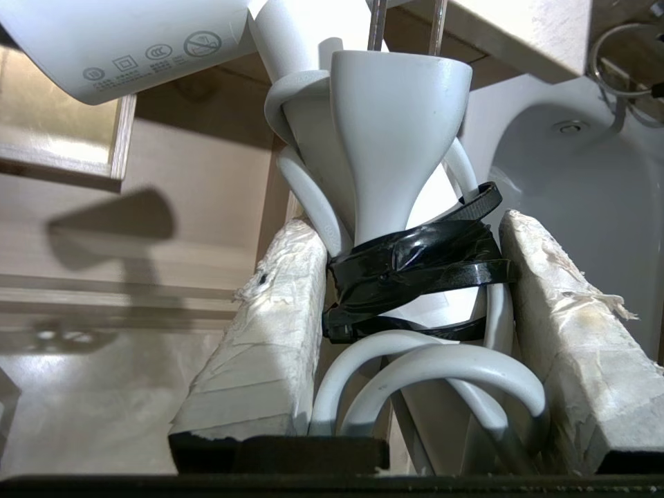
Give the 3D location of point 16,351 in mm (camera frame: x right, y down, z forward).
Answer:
(-543, 178, 820)

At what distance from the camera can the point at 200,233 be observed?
76.7cm

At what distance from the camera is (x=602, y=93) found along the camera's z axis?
806 millimetres

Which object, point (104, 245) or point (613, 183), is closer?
point (104, 245)

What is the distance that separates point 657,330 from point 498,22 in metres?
1.017

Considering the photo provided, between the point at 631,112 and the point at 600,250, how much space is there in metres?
0.338

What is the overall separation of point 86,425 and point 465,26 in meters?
0.925

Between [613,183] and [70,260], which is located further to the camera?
[613,183]

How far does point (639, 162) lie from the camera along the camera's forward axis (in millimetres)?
903

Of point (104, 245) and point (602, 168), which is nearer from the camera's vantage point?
point (104, 245)

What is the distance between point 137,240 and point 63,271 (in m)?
0.106

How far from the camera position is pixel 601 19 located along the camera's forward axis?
73.4 cm

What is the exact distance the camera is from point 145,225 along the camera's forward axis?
72.1 cm

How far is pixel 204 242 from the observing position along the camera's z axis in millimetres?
770

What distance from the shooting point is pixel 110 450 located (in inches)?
34.85

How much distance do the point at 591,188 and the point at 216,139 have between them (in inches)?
33.70

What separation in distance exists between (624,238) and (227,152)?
3.004 feet

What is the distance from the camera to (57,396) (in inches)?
33.66

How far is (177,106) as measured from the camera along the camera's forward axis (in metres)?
0.736

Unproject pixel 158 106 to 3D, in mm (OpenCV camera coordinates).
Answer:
(-270, -223, 722)

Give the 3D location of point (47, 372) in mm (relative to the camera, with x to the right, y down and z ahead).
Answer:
(-505, 220, 840)
